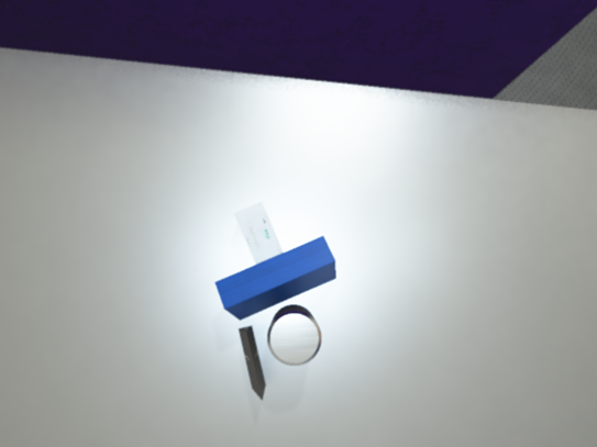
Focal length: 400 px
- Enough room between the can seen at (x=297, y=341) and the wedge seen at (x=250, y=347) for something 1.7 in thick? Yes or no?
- No
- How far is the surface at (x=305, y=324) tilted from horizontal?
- 2 deg
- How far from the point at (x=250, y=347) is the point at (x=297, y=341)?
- 3.0 in
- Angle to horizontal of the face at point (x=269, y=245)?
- 0 deg
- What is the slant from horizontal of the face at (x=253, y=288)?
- 16 deg
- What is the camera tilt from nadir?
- 8 deg
